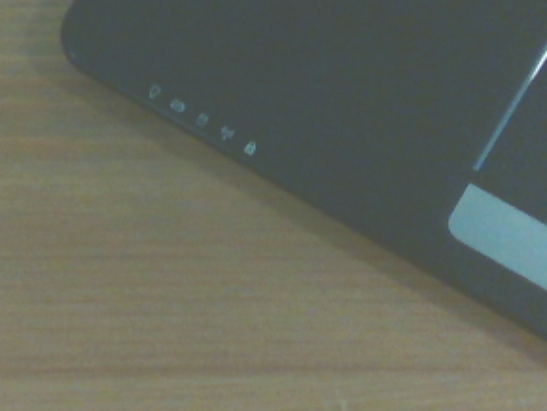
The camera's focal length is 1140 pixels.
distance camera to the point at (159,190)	233 mm
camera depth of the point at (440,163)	227 mm
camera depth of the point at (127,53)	226 mm
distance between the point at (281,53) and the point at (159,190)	37 mm
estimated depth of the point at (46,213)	231 mm
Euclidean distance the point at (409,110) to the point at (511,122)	19 mm
